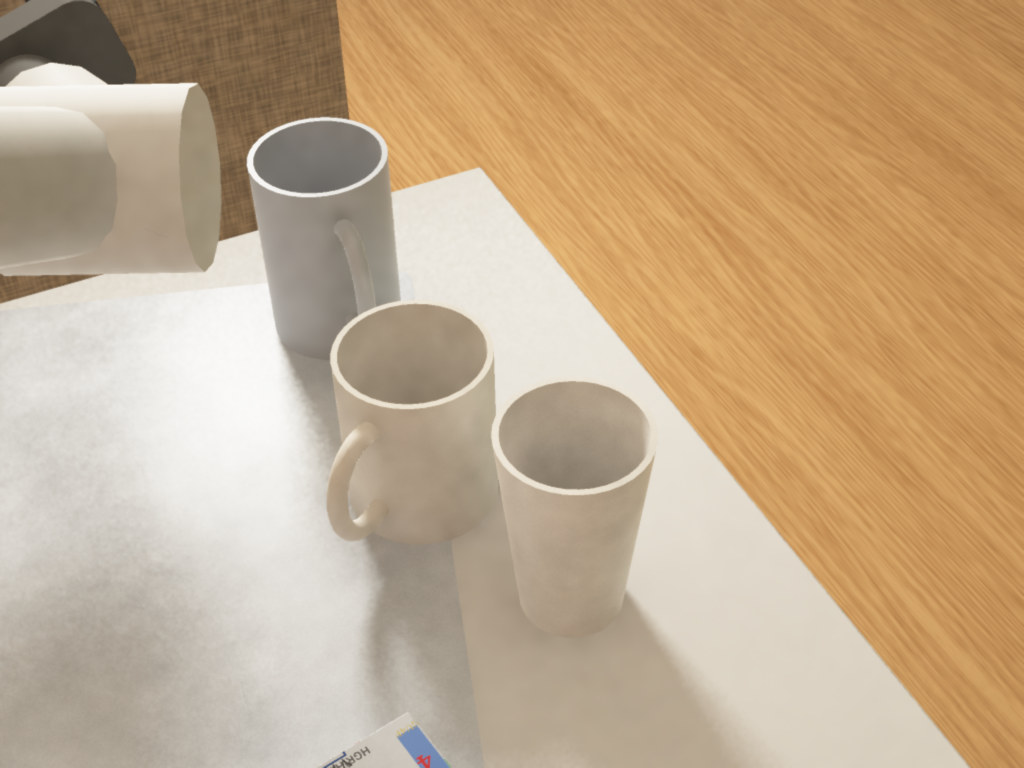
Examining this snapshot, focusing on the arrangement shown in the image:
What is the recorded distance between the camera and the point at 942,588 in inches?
56.63

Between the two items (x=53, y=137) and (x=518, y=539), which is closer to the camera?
(x=53, y=137)

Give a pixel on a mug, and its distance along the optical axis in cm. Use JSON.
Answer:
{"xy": [324, 227], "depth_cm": 74.1}

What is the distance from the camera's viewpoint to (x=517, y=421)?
24.64 inches

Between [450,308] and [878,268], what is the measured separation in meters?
1.245

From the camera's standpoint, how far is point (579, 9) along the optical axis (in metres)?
2.334

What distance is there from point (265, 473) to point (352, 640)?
0.400 ft

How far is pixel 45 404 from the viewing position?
0.782 meters

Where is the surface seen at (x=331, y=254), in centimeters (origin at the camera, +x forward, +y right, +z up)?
(75.3, -9.7, 7.0)

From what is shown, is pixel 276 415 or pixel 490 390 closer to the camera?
pixel 490 390

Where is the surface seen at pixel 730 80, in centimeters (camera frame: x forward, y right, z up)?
(216.3, 33.8, 46.9)

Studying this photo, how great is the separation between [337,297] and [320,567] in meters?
0.160

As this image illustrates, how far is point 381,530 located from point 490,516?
56 mm

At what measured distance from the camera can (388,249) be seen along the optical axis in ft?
2.561

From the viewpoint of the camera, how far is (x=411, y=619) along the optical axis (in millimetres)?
669

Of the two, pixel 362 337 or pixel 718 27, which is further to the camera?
pixel 718 27

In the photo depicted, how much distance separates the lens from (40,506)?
28.59 inches

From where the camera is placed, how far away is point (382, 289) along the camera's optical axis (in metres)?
0.789
